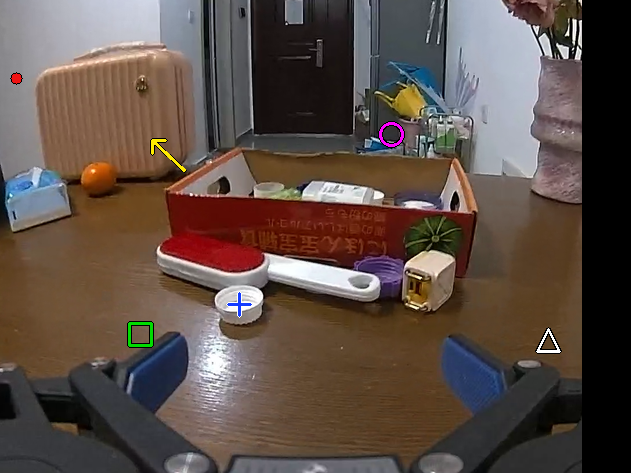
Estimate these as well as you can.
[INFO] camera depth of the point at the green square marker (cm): 35
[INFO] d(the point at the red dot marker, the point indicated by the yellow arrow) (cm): 326
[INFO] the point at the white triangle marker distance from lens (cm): 31
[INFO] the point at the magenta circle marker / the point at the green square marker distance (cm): 308
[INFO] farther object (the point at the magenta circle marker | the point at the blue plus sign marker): point at the magenta circle marker
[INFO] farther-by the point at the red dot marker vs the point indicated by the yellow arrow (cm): 221
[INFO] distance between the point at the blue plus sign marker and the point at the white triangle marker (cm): 27
